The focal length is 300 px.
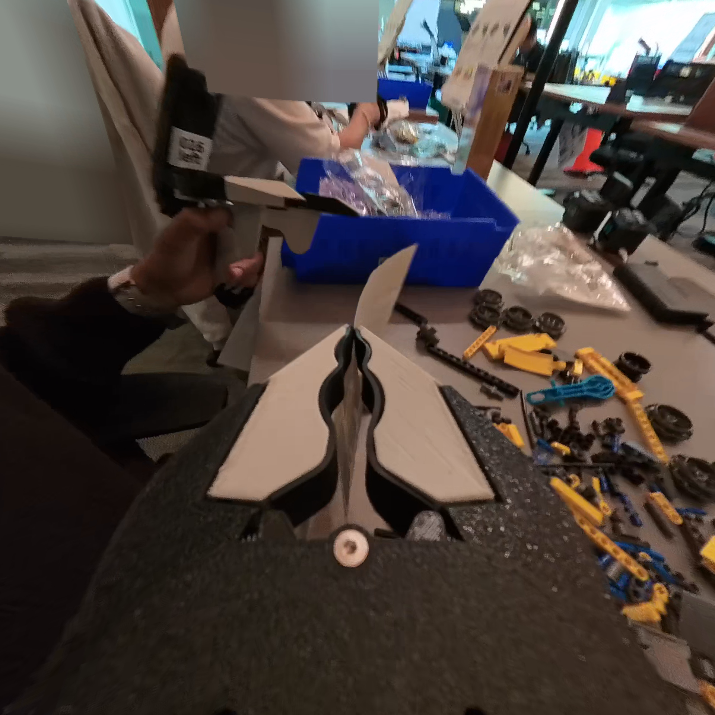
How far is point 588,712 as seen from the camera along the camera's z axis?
3.7 cm

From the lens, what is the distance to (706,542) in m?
0.227

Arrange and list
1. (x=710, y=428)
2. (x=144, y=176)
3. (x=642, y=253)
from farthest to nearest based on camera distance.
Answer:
(x=144, y=176) → (x=642, y=253) → (x=710, y=428)

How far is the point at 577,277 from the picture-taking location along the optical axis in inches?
17.43

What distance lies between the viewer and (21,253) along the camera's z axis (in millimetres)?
1694

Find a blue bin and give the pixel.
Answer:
[406, 244]

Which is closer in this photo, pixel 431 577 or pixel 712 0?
pixel 431 577

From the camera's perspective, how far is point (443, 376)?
1.064 feet

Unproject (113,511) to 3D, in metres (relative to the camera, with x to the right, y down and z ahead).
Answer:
(-0.172, 0.109, 0.211)

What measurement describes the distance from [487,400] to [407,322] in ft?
0.441

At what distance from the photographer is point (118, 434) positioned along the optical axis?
329 mm

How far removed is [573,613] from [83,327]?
0.385 metres

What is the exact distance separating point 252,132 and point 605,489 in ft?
3.005

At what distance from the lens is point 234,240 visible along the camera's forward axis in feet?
0.855

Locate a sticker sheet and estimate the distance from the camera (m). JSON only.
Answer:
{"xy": [383, 290], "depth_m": 0.184}

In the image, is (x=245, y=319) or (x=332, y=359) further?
(x=245, y=319)

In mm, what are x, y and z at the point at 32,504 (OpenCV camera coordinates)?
(-180, 81, 166)

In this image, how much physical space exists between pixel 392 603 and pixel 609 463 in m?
0.299

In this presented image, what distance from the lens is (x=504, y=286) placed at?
0.451 metres
